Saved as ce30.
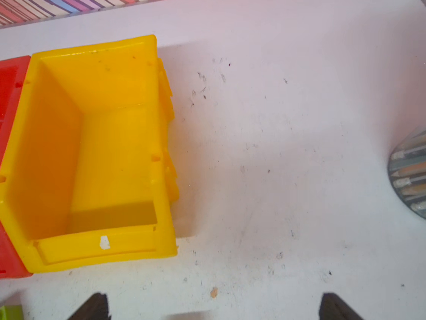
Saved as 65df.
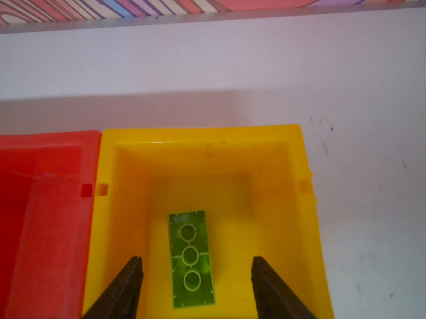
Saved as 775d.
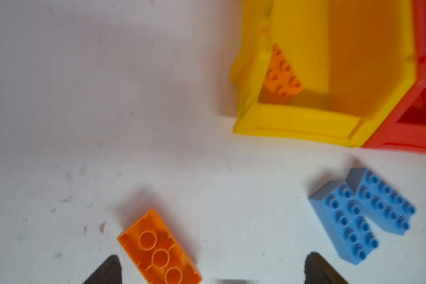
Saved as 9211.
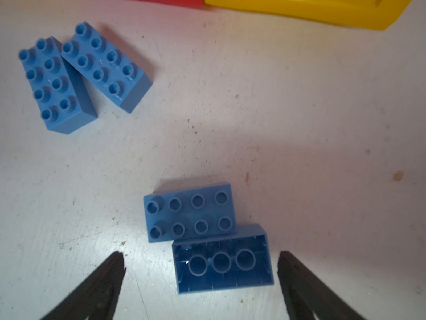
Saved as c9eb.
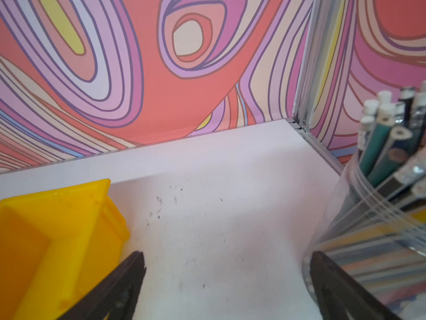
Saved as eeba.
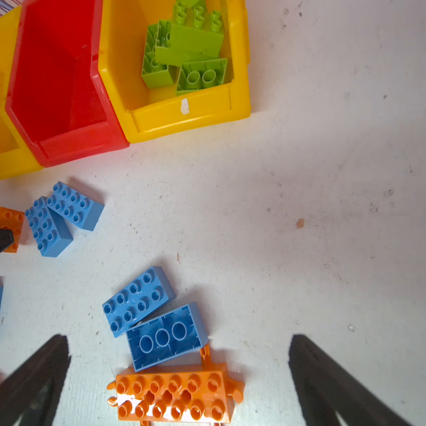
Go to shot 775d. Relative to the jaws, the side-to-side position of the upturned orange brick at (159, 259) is 3.8 centimeters left.
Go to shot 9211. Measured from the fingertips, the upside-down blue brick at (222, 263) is 3.5 centimeters away.
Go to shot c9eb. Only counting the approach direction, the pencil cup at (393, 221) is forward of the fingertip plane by 0.8 centimeters.
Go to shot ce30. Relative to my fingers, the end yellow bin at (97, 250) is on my left.
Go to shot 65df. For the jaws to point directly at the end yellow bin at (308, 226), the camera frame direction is up.
